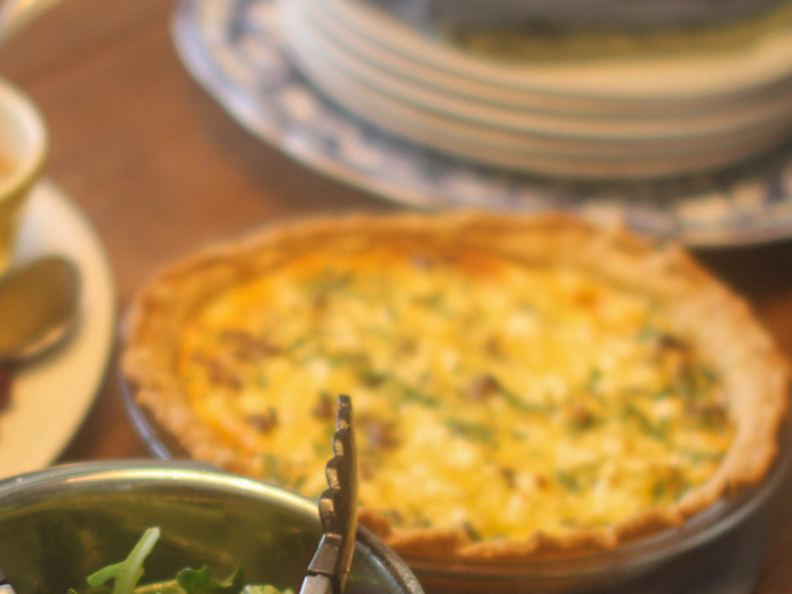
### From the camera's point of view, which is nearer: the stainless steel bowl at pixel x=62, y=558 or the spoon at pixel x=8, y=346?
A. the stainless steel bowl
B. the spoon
A

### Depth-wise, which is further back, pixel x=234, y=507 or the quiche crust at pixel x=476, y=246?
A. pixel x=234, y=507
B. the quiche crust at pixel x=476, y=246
B

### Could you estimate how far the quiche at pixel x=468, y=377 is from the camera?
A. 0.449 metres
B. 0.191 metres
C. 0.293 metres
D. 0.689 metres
D

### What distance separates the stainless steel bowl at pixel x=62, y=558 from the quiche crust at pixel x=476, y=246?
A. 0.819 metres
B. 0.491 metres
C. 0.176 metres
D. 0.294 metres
D

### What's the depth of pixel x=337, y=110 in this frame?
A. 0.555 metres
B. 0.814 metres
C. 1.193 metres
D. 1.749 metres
B

